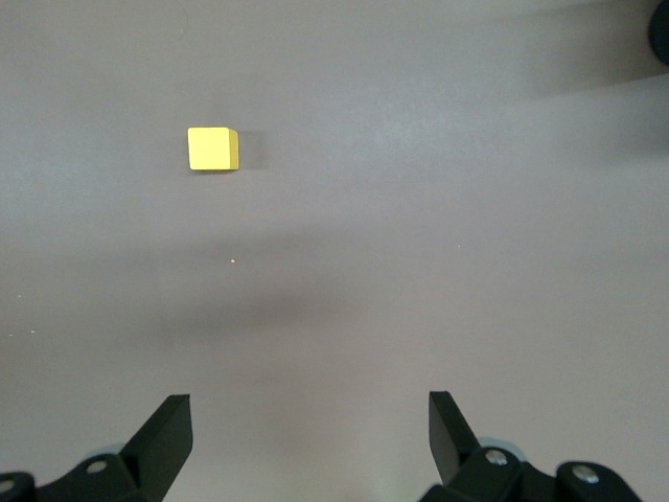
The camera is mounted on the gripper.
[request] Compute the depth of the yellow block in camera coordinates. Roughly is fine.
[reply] 48 cm.
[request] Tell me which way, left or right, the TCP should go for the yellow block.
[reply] Left.
